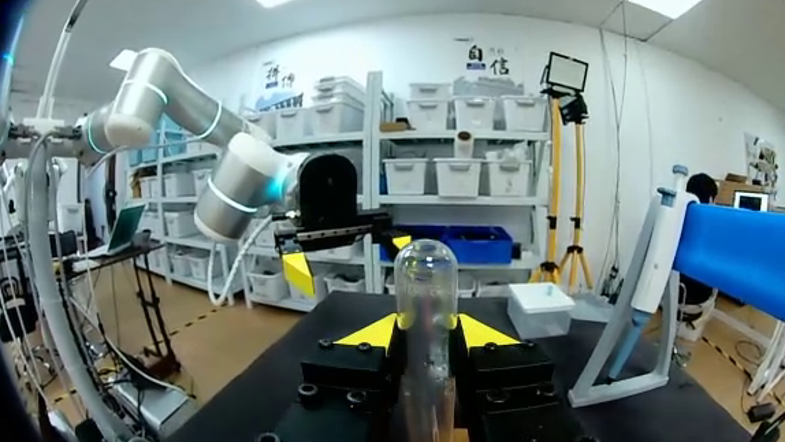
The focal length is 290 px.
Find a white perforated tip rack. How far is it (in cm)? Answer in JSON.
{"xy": [538, 297], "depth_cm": 51.0}
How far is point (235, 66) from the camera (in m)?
2.450
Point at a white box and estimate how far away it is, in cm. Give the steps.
Position in the image: (406, 173)
Edges: (387, 177), (424, 177)
Span in pixels = 424 - 387 = 37 px
Real span ≈ 24.1 cm
Distance = focal length * real span / span in pixels = 290 * 24.1 / 37 = 188.9 cm
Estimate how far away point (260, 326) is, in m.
1.782
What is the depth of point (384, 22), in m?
2.266
